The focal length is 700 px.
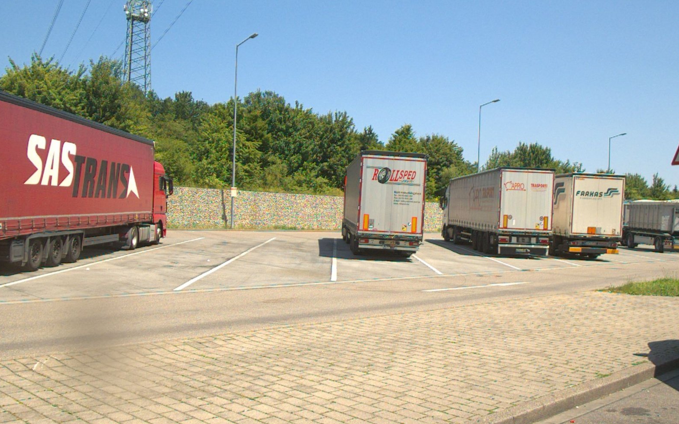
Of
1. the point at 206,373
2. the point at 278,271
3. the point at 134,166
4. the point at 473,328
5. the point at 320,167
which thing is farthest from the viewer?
the point at 320,167

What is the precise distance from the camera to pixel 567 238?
3449cm

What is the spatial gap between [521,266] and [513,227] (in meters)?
5.50

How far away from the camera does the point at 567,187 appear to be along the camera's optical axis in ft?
110

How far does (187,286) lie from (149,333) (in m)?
7.21

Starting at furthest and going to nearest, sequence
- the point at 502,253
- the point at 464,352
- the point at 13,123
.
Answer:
the point at 502,253, the point at 13,123, the point at 464,352

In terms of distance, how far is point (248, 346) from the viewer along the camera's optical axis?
7772 mm

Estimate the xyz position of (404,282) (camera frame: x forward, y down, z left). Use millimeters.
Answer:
(18811, 1807, -1751)

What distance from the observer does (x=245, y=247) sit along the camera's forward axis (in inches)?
1189

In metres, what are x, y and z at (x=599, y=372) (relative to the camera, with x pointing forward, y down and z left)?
(7.01, 1.55, -2.64)

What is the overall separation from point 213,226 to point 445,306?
37220mm

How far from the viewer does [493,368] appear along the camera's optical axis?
276 inches

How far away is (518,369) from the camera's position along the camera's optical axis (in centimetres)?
702

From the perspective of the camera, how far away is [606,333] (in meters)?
9.26

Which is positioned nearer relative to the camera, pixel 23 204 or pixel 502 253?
pixel 23 204

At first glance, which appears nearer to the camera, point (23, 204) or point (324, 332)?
point (324, 332)

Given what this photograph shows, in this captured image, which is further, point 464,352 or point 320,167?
point 320,167

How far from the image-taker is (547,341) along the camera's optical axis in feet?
28.5

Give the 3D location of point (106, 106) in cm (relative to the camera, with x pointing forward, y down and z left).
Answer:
(4482, -641, 1487)

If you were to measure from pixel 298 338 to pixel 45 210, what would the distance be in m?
12.1

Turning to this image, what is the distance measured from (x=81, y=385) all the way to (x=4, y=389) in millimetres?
589

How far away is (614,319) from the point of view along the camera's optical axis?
1077 centimetres

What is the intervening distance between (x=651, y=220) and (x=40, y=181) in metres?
41.8
